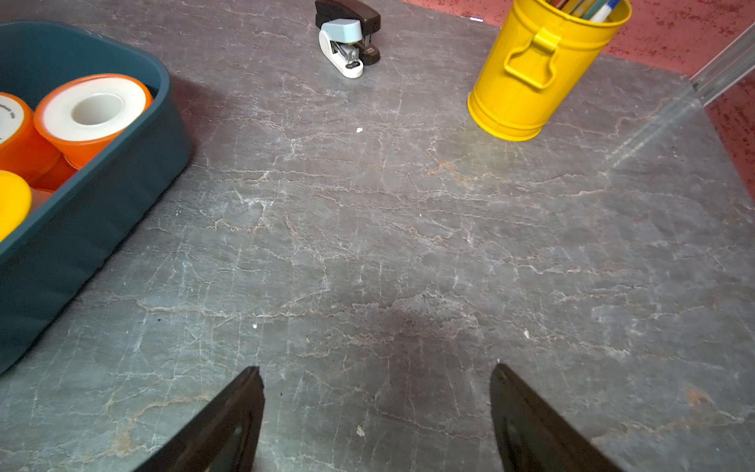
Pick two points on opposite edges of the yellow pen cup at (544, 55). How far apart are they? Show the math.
Real span: about 8.4 cm
Edge pixels: (504, 23), (577, 81)
Apparent span = sqrt((577 - 504)^2 + (81 - 23)^2) = 93 px
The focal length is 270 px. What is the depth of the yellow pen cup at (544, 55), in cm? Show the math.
Distance from the camera = focal length * real span / apparent span = 270 * 8.4 / 93 = 24.4 cm
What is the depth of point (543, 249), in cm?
24.2
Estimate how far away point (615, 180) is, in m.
0.291
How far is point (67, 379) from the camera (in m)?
0.162
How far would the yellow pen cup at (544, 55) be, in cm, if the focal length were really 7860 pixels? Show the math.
Distance from the camera = focal length * real span / apparent span = 7860 * 8.4 / 93 = 709.9 cm
